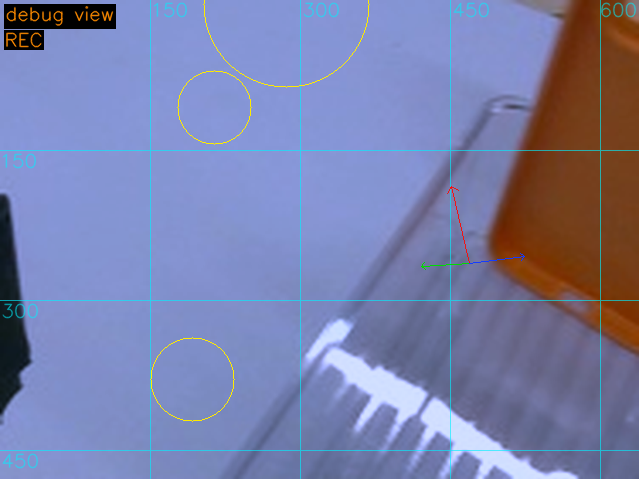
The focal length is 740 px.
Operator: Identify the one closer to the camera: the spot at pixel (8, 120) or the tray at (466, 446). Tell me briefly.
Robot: Closer: the tray at (466, 446)
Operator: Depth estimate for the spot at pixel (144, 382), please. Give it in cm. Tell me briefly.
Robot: 25.6 cm or so.
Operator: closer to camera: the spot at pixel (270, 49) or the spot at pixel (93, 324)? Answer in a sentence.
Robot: The spot at pixel (93, 324) is in front.
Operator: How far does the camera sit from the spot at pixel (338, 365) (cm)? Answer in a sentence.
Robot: Its depth is about 26.1 cm.
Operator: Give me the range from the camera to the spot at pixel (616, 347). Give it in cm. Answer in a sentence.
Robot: I'd say 26.4 cm.
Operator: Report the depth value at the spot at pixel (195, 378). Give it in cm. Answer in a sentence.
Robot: The spot at pixel (195, 378) sits about 25.7 cm away.
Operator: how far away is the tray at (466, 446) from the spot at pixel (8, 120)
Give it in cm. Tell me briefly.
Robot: Just about 23.3 cm.
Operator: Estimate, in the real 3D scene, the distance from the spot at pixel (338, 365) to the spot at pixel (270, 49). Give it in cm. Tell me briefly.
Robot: Straight line: 16.3 cm.
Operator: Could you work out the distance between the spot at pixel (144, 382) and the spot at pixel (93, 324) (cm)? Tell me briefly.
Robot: 3.0 cm
